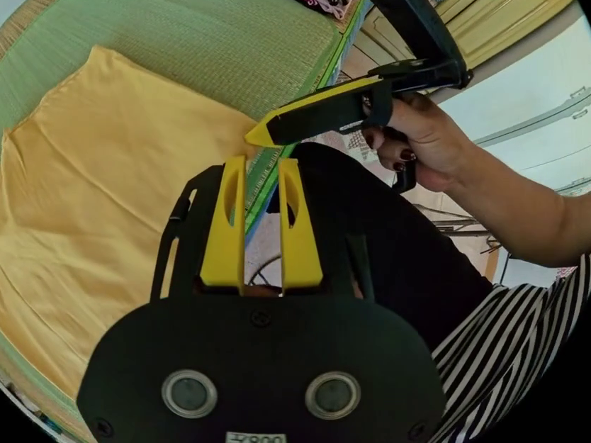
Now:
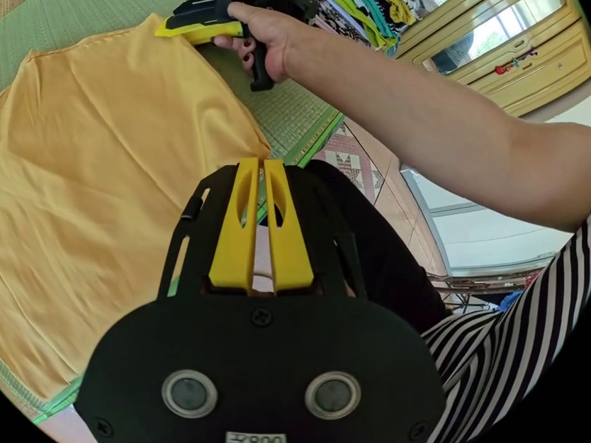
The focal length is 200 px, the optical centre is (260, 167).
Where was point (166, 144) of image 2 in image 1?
[137, 176]
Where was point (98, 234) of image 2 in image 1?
[107, 274]
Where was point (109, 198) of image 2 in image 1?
[105, 241]
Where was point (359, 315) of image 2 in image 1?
on the gripper
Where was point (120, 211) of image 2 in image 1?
[118, 250]
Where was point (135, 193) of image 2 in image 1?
[125, 231]
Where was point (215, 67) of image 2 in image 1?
[169, 75]
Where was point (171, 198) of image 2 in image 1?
[156, 227]
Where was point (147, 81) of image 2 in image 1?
[106, 118]
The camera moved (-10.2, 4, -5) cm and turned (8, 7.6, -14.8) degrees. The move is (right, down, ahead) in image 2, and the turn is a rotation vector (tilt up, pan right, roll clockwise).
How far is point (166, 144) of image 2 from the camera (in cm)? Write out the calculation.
In image 1: (137, 176)
Lens distortion: too large to triangulate
Depth by eye ≈ 36.3 cm
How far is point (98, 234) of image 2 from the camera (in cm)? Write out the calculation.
In image 1: (107, 274)
Lens distortion: too large to triangulate
Depth by eye ≈ 27.0 cm
